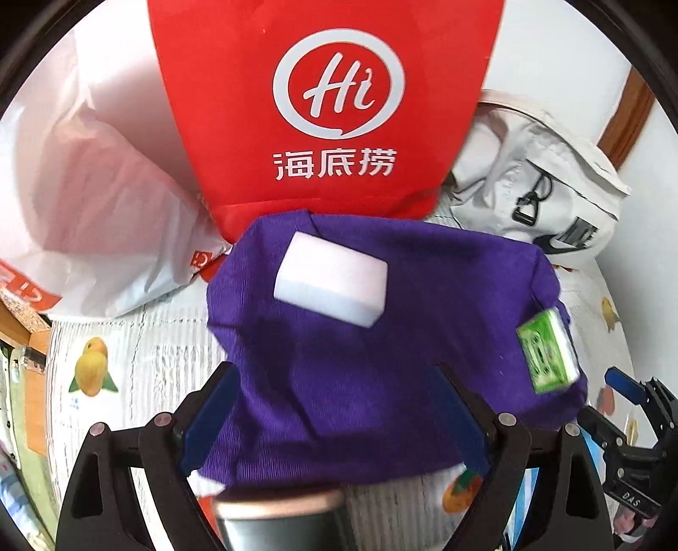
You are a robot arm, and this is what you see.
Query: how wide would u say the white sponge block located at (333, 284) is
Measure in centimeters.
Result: Probably around 5.6 cm.
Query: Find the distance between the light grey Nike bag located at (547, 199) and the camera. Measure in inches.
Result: The light grey Nike bag located at (547, 199) sits about 7.6 in away.
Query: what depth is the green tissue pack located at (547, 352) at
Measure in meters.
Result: The depth is 0.180 m.
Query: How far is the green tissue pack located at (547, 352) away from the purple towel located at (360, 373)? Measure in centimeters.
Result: roughly 18.0 cm
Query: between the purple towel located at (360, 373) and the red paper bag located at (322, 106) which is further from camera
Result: It would be the purple towel.
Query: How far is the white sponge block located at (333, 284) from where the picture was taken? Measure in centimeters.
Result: The white sponge block located at (333, 284) sits about 19.1 cm away.
